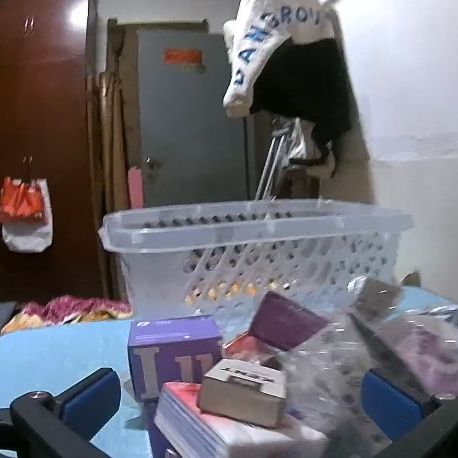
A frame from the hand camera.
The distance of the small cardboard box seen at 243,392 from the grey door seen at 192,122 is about 275 cm.
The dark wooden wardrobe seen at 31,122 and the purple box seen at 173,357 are 244 cm apart.
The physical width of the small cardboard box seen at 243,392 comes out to 4 cm.
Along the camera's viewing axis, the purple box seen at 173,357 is 22 cm out.
